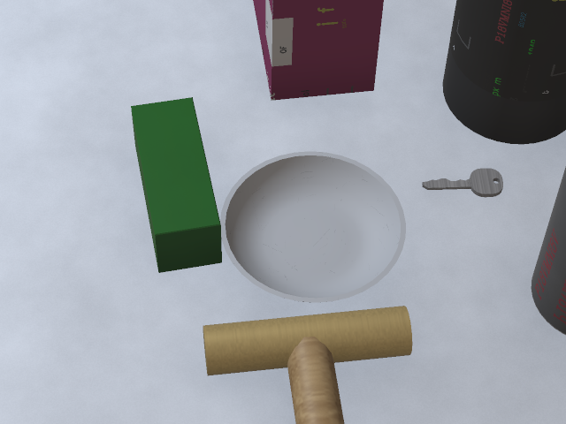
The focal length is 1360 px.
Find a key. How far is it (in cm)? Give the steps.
Position in the image: (475, 183)
Opposite edges: (423, 182), (502, 182)
Size in the image = 502 - 423 = 79 px
Actual size ~ 4.8 cm
Distance = focal length * actual size / size in the image = 1360 * 4.8 / 79 = 82.6 cm
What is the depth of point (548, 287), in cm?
73.3
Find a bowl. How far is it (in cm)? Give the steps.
Position in the image: (312, 226)
Opposite edges: (221, 227), (405, 227)
Size in the image = 405 - 221 = 184 px
Actual size ~ 10.4 cm
Distance = focal length * actual size / size in the image = 1360 * 10.4 / 184 = 76.9 cm
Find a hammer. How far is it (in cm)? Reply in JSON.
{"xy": [309, 352], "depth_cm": 71.3}
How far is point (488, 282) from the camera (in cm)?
77.1
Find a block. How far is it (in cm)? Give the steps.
Position in the image: (177, 185)
Opposite edges: (162, 102), (193, 267)
Size in the image = sqrt((193 - 162)**2 + (267 - 102)**2) = 168 px
Actual size ~ 10.1 cm
Distance = focal length * actual size / size in the image = 1360 * 10.1 / 168 = 81.8 cm
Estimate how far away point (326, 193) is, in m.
0.799
